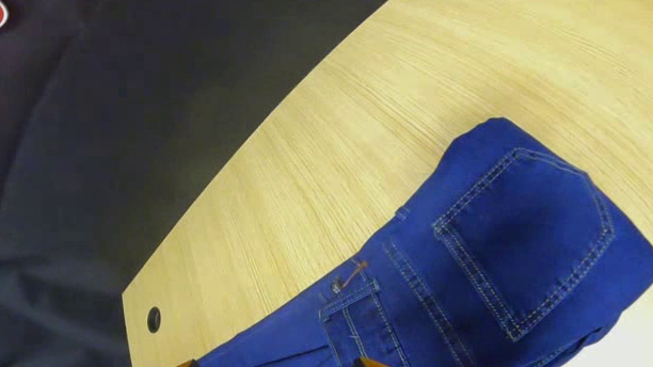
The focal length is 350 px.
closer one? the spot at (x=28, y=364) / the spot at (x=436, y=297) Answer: The spot at (x=436, y=297).
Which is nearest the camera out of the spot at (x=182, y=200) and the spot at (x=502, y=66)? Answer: The spot at (x=502, y=66).
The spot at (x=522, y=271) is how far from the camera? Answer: 191 millimetres.
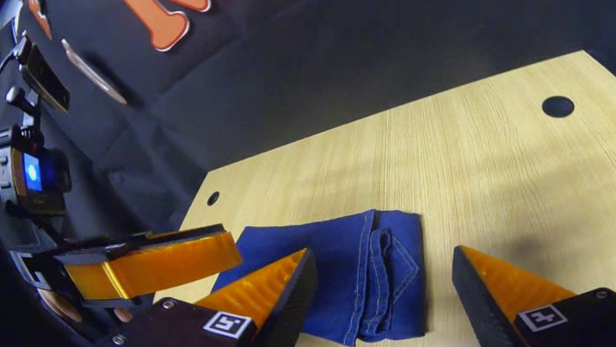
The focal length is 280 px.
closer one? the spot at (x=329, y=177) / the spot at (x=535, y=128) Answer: The spot at (x=535, y=128).
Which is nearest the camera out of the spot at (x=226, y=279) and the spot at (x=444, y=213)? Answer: The spot at (x=444, y=213).
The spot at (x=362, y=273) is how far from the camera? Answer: 303 millimetres.
